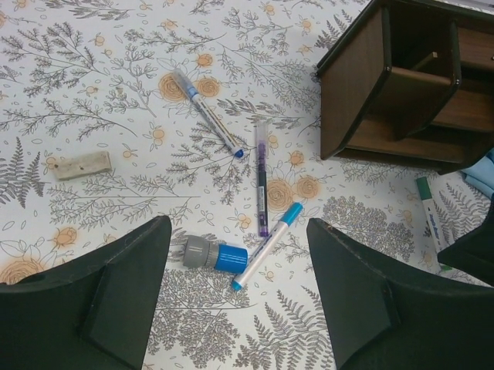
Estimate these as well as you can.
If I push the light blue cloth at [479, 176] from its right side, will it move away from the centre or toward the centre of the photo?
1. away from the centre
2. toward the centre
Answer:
2. toward the centre
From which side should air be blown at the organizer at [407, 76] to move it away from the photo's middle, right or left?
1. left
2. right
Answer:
1. left
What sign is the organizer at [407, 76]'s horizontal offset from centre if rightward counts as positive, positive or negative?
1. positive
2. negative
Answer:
1. positive
